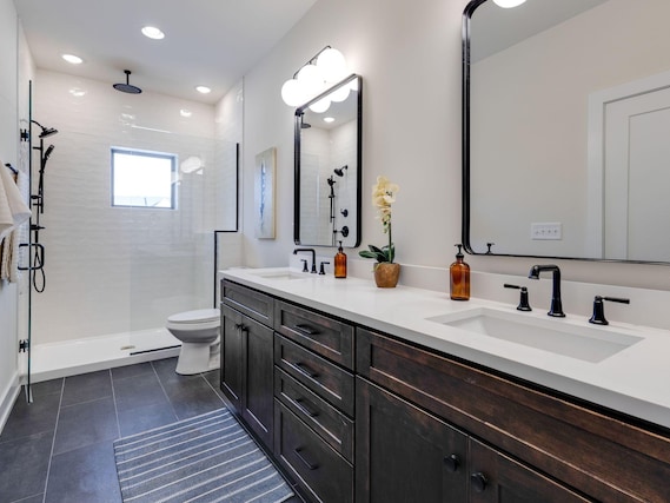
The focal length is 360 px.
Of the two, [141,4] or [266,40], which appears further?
[266,40]

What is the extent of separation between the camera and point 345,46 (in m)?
2.16

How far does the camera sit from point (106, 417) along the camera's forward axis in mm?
2135

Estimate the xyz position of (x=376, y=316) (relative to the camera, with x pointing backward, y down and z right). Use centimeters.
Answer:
(-108, 19, 12)

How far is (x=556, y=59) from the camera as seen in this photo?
121 centimetres

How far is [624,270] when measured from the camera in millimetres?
1069

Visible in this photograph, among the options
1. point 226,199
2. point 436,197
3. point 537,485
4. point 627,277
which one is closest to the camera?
point 537,485

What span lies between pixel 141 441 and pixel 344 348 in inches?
56.8

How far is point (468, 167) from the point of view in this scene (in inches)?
58.0

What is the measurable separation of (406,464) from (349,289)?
0.80 meters

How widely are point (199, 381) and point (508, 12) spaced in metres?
2.83

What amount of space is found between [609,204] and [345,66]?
64.3 inches

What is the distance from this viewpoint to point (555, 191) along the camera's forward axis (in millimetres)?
1216

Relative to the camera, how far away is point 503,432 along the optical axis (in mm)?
740

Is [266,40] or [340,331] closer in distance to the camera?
[340,331]

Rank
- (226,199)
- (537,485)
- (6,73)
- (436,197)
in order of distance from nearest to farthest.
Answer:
(537,485) < (436,197) < (6,73) < (226,199)

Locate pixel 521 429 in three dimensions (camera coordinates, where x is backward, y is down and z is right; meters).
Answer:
(-0.71, 0.35, 0.36)

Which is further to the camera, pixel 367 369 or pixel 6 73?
pixel 6 73

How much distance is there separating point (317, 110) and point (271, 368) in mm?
1659

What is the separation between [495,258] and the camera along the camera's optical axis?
1401 mm

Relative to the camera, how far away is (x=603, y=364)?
70cm

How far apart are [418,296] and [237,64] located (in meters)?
2.82

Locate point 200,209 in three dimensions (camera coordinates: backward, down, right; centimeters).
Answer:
(-368, -44, -138)
